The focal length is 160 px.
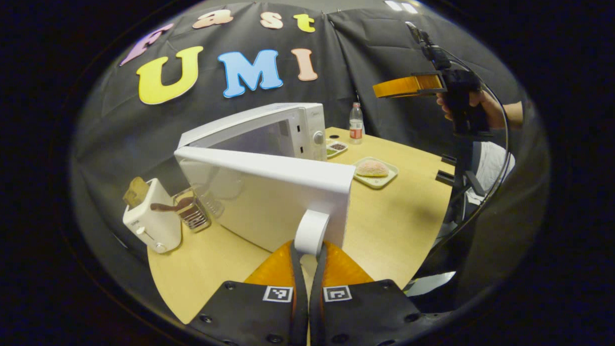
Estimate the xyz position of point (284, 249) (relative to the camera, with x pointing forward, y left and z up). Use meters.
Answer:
(0.118, 0.019, -0.071)

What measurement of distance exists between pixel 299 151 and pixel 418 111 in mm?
1014

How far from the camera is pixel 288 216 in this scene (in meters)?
0.161

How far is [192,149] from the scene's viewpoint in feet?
0.717

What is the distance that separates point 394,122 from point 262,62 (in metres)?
1.034

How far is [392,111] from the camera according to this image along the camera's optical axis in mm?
1018

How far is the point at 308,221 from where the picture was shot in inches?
4.94

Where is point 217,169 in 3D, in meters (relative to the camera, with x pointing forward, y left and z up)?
(0.170, 0.108, 0.005)

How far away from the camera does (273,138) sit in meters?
0.559

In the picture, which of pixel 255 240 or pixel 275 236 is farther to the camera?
pixel 255 240

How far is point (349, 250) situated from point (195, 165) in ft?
1.176

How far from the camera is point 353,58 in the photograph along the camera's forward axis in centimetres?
89.4

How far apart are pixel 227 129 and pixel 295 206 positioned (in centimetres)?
29.8

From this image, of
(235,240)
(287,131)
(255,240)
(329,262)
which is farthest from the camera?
(287,131)

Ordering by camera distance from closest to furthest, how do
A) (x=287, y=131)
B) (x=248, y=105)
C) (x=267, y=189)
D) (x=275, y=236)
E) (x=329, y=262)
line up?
1. (x=329, y=262)
2. (x=267, y=189)
3. (x=275, y=236)
4. (x=287, y=131)
5. (x=248, y=105)

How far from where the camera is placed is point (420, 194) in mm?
434

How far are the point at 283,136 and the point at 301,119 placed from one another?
0.093 m

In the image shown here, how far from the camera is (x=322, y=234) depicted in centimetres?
11.9

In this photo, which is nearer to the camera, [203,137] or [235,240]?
[203,137]

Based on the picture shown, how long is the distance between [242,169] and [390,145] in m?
0.832

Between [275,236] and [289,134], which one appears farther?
[289,134]

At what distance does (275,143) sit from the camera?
0.575 m

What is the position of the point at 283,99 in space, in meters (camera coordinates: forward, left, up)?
(0.868, 0.148, 0.507)
